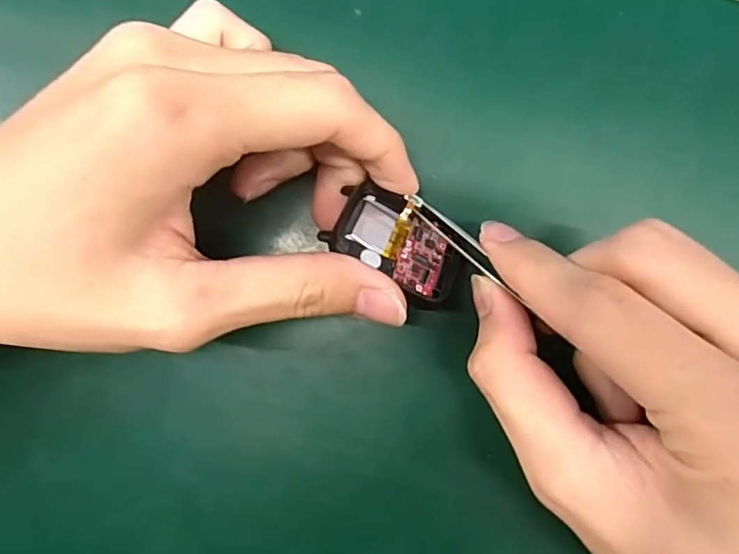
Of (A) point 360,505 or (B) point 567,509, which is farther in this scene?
(A) point 360,505

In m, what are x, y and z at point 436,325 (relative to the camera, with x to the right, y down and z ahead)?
(0.025, 0.018, 0.207)

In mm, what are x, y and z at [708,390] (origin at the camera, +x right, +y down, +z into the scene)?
(75, 25, 118)

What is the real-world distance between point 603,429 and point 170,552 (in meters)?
0.160

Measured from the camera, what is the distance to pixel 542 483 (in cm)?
15.6

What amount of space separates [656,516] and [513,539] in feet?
0.246

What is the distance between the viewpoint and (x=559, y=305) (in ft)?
0.477

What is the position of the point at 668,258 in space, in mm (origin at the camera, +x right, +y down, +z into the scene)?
(77, -5, 137)

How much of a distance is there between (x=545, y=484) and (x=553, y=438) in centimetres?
1.4

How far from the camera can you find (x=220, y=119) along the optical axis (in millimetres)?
136

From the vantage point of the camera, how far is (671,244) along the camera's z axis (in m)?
0.139

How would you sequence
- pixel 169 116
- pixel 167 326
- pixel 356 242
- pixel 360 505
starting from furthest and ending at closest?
1. pixel 360 505
2. pixel 356 242
3. pixel 167 326
4. pixel 169 116

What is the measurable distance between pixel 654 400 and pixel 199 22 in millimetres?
177

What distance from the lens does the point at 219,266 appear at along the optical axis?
15.9 cm

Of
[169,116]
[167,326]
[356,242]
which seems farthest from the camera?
[356,242]

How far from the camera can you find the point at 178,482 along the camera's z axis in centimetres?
20.9

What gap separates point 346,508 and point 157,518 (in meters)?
0.070

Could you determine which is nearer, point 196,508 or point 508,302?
point 508,302

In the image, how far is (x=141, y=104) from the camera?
0.425ft

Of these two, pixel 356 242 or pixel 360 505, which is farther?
pixel 360 505

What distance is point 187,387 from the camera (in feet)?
0.683

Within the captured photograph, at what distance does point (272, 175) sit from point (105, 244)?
0.063 metres

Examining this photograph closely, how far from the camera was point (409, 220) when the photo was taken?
7.55 inches
